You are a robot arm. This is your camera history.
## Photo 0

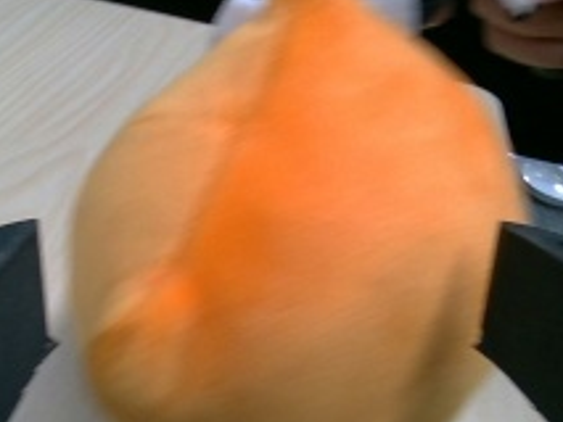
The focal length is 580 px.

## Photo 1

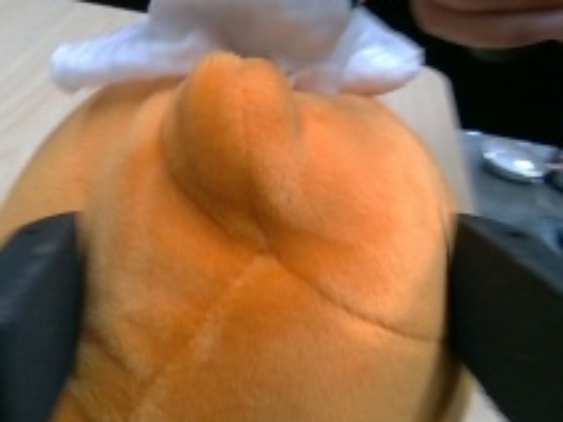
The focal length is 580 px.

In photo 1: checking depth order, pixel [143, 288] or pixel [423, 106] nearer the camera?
Looking at pixel [143, 288] and pixel [423, 106], the camera sits closer to pixel [143, 288].
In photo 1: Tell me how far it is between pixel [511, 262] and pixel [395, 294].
The direct distance between pixel [511, 262] and pixel [395, 294] works out to 1.7 centimetres.
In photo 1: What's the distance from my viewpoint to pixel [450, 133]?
The estimated depth of pixel [450, 133] from the camera is 37.0 centimetres.
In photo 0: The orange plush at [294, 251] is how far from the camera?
Measured from the camera, the orange plush at [294, 251] is 11.3 centimetres away.
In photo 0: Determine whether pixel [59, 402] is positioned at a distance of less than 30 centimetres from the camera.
Yes
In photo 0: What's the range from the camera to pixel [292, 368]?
Pixel [292, 368] sits 11.2 centimetres from the camera.
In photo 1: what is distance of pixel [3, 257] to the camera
From where the picture was taken, pixel [3, 257] is about 7.5 centimetres away.
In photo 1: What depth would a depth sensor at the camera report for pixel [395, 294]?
Measured from the camera, pixel [395, 294] is 8.5 centimetres away.
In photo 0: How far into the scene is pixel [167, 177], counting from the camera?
The camera's distance to pixel [167, 177] comes out to 11.3 centimetres.
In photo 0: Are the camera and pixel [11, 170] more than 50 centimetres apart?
No
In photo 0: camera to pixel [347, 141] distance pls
The camera sees pixel [347, 141] at a depth of 12.1 centimetres.
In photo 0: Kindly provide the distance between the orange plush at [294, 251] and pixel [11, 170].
The orange plush at [294, 251] and pixel [11, 170] sit about 20.7 centimetres from each other.
